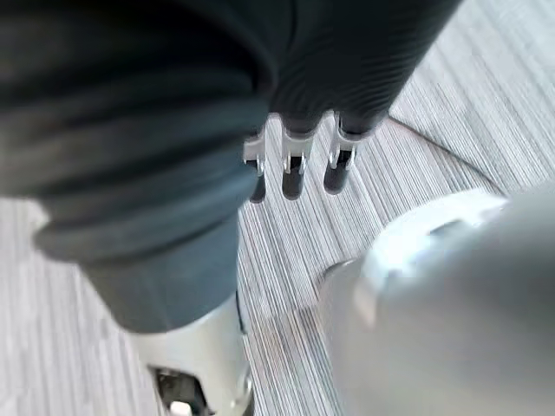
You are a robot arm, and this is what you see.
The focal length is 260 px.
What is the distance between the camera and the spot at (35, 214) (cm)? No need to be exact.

91 centimeters.

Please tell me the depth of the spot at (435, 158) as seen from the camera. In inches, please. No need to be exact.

18 inches.

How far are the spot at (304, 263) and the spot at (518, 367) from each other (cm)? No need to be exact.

43 centimeters.

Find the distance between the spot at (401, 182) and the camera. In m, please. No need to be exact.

0.48 meters.

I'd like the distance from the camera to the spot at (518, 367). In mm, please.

134 millimeters.

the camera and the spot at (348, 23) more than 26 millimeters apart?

Yes.

